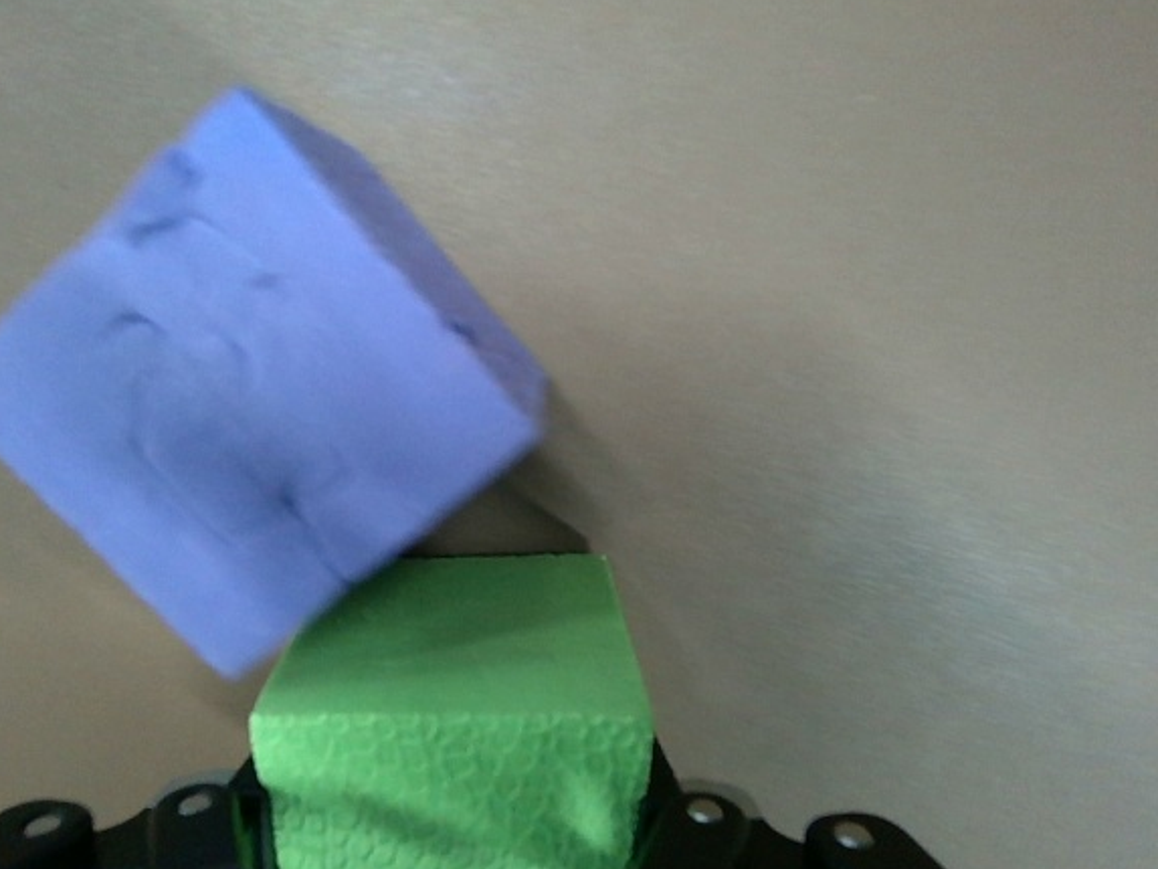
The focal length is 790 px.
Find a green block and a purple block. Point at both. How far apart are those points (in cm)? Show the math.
Green block: at (451, 734), depth: about 11.4 cm
Purple block: at (253, 387), depth: about 10.7 cm
Difference in the image plane: about 5.7 cm
Depth difference = 11.4 - 10.7 = 0.7 cm
Total distance = sqrt(difference in the image plane^2 + depth difference^2) = sqrt(5.7^2 + 0.7^2) = 5.7 cm
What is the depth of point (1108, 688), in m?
0.181
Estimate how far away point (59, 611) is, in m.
0.182
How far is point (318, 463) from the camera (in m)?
0.109
